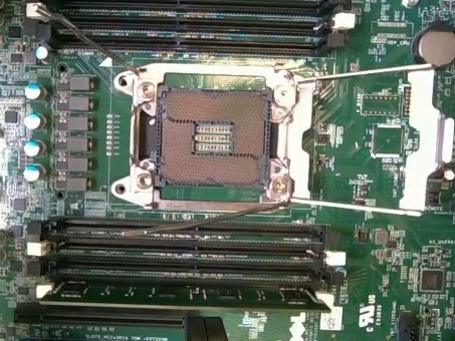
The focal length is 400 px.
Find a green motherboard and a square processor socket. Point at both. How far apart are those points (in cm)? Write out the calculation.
Green motherboard: pixel (406, 272), depth ≈ 21.1 cm
Square processor socket: pixel (213, 133), depth ≈ 20.7 cm
Offset across the image ≈ 12.8 cm
Depth offset = 21.1 - 20.7 = 0.4 cm
Total distance = √(offset across the image² + depth offset²) = √(12.8² + 0.4²) = 12.8 cm
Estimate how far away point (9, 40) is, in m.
0.206
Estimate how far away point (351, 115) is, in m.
0.207
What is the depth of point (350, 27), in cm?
18.6
